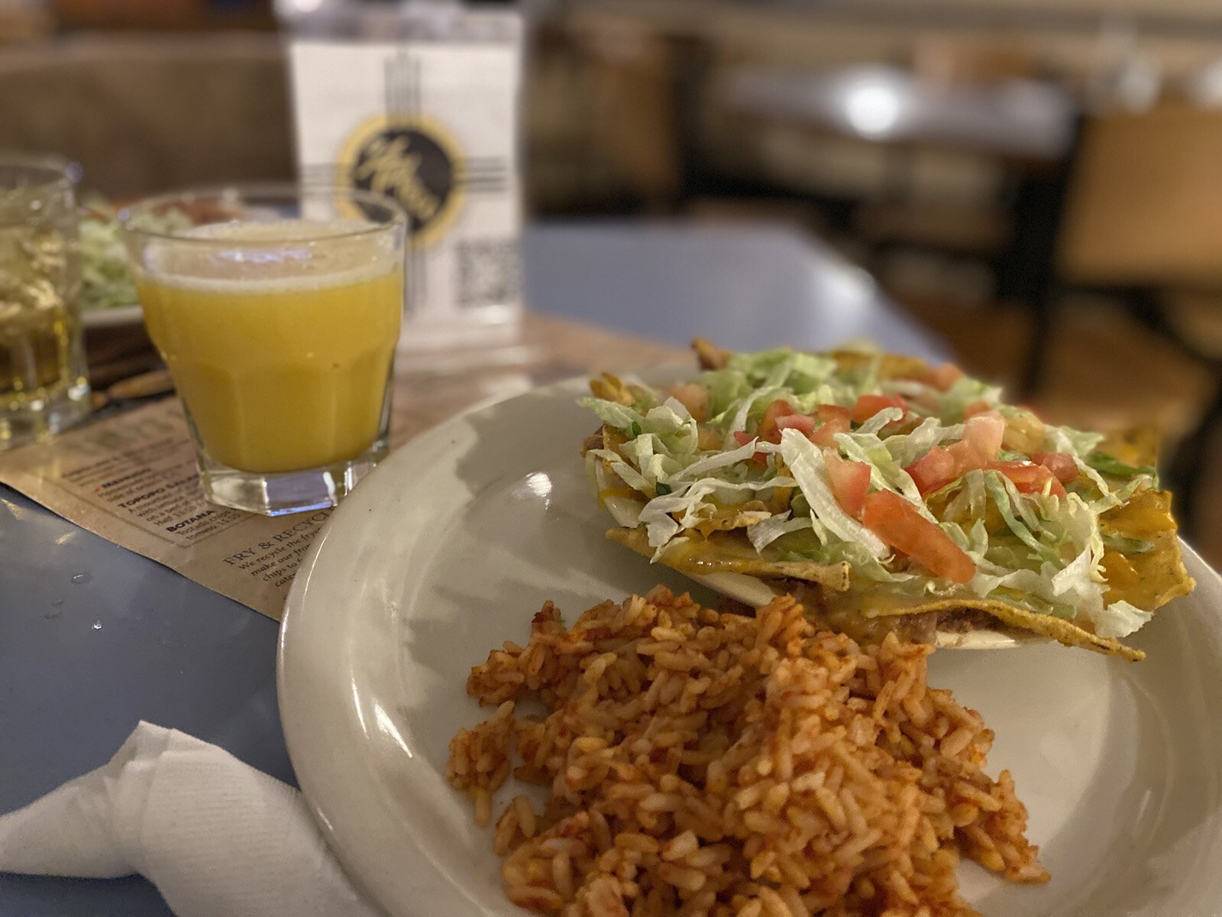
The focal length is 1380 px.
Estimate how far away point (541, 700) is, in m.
0.29
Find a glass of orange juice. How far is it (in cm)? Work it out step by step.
Pixel: (274, 333)
Edge pixels: (244, 189), (311, 509)
Apparent size = √((311 − 244)² + (509 − 189)²) = 327 px
True size ≈ 8.6 cm
Depth = focal length × true size ÷ apparent size = 1380 × 8.6 ÷ 327 = 36.3 cm
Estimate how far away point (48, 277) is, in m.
0.38
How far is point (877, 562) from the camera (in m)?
0.32
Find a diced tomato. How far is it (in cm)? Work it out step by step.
Pixel: (916, 536)
Edge pixels: (865, 498), (971, 578)
Apparent size = √((971 − 865)² + (578 − 498)²) = 133 px
True size ≈ 3.0 cm
Depth = focal length × true size ÷ apparent size = 1380 × 3.0 ÷ 133 = 31.1 cm
